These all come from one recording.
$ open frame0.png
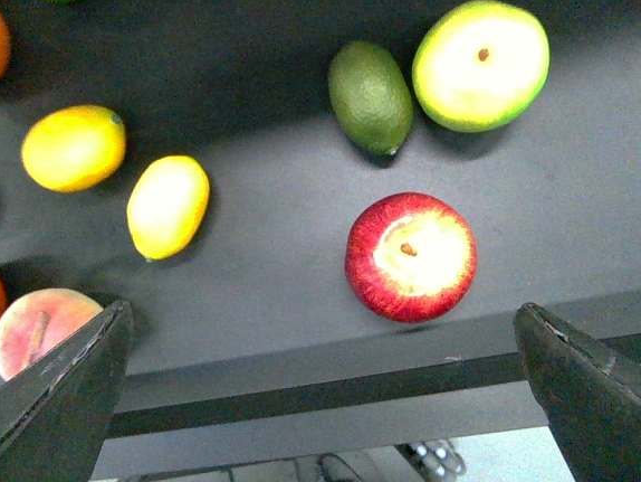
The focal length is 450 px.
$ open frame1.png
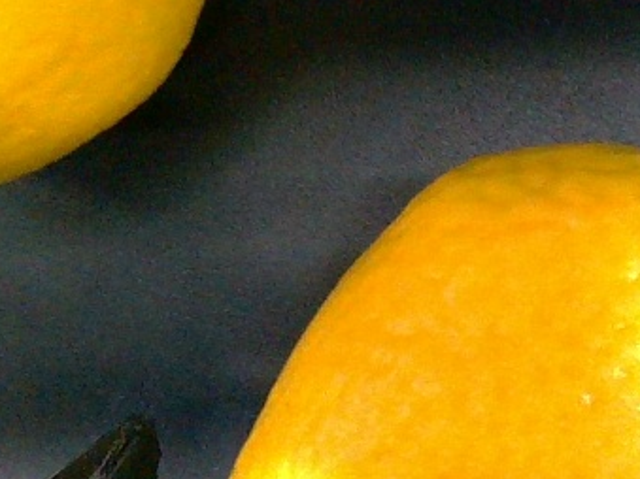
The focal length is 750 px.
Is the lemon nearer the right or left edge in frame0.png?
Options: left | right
left
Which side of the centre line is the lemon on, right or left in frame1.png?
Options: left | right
right
